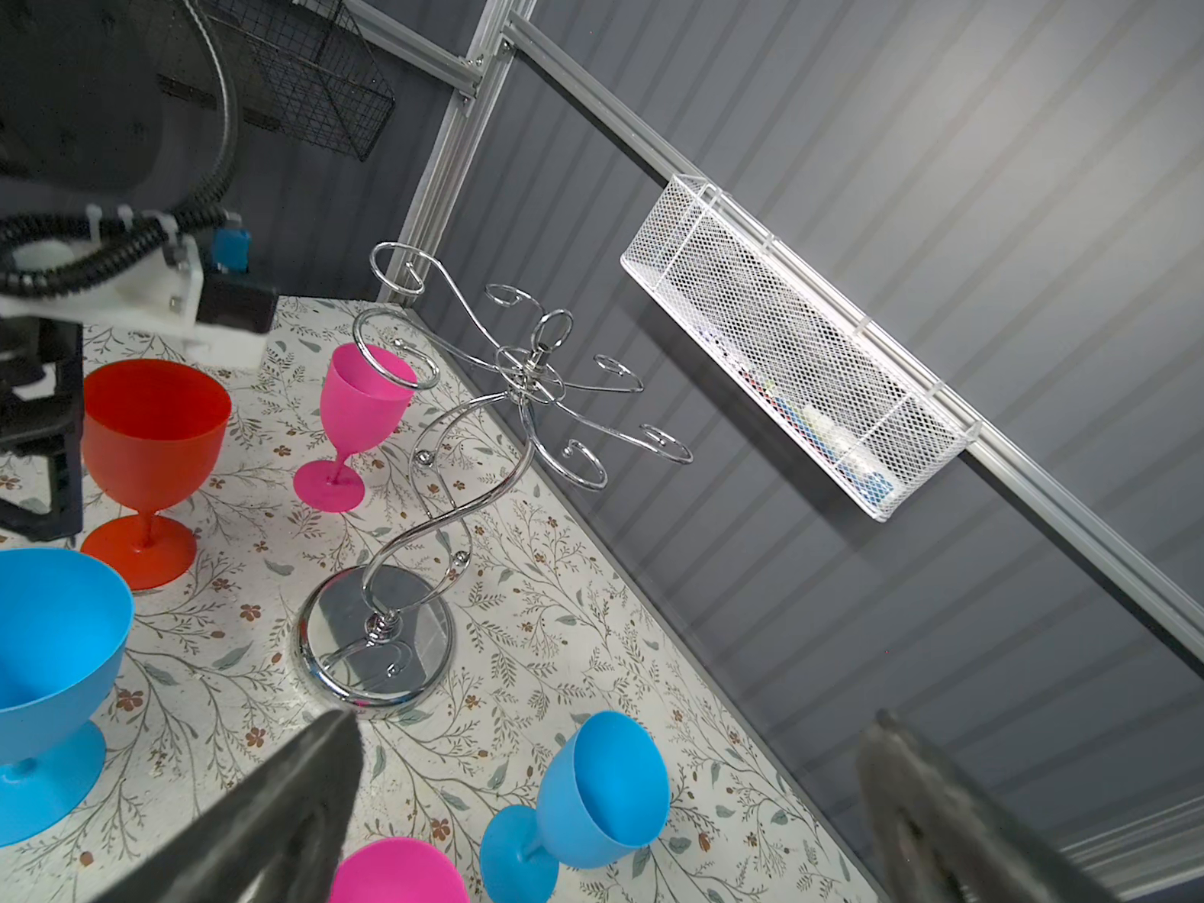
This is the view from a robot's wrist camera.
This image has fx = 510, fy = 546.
Seen from the camera, the rack seen at 876,430 lies at a depth of 48.7 cm.
Tip to tip, the rack seen at 876,430 measures about 38.0 cm.
